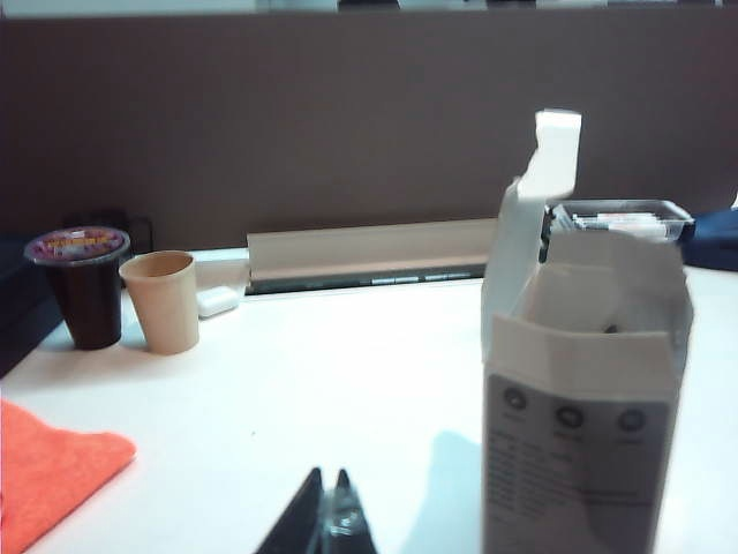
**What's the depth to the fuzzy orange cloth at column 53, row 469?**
38.9 centimeters

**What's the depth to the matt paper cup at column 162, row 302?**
53.6 centimeters

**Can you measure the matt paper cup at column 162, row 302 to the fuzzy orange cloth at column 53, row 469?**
18.8 centimeters

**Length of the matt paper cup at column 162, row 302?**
11.4 centimeters

